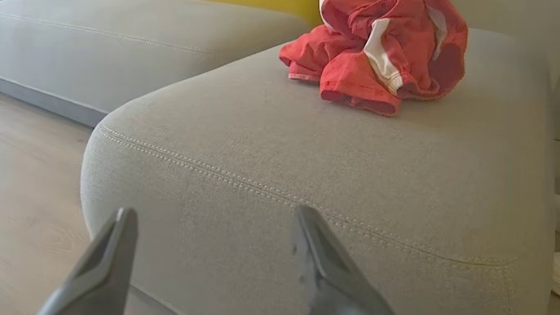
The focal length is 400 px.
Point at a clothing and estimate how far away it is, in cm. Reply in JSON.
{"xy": [382, 53], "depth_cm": 50.0}
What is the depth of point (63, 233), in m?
0.833
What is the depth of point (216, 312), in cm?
48.4
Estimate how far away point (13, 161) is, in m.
1.073
